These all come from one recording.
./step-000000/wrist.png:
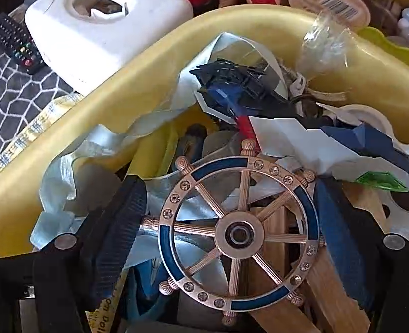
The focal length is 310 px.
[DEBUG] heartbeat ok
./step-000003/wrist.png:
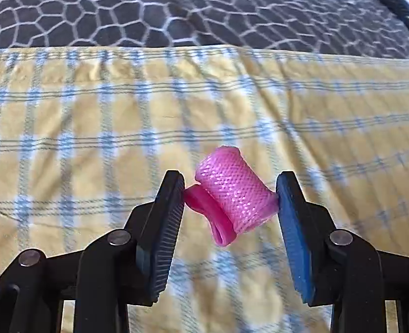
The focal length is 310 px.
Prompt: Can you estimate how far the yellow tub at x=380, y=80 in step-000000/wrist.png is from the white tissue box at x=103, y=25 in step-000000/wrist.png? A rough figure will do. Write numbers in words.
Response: Nine inches.

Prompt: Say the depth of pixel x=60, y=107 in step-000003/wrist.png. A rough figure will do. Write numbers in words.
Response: Eight inches.

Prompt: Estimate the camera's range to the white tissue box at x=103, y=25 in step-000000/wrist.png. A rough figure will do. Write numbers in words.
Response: Nine inches.

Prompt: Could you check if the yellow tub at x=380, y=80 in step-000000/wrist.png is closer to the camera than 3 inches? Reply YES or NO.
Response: NO.

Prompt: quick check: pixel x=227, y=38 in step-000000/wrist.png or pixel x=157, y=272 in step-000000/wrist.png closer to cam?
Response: Pixel x=157, y=272 in step-000000/wrist.png.

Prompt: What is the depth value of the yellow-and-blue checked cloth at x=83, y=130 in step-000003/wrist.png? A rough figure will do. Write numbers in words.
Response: Eight inches.

